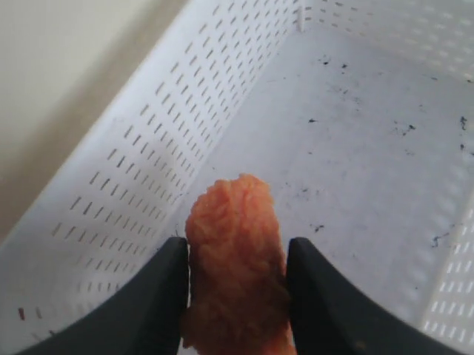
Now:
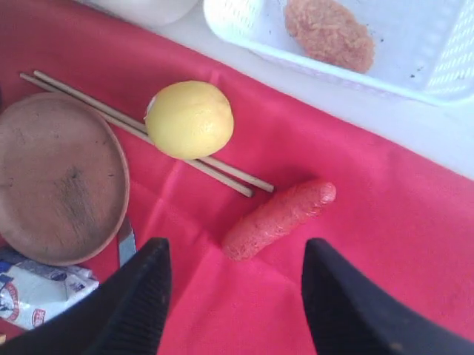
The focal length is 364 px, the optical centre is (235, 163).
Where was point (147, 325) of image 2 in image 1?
on the gripper
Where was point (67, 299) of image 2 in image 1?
out of view
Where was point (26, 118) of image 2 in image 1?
out of view
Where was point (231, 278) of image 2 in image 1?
out of view
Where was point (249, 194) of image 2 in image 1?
out of view
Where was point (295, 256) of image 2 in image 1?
out of view
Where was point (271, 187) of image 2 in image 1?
out of view
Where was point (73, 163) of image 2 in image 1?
out of view
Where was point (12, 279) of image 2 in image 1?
out of view
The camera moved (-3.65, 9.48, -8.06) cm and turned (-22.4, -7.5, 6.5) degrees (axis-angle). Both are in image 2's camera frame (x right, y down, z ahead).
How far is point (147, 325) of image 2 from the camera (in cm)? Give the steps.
Same point in image 1: it moves with the camera, so can't triangulate
Depth: about 9.2 cm
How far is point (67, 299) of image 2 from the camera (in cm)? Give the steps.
Same point in image 1: out of view, so can't triangulate
Depth: about 29.0 cm
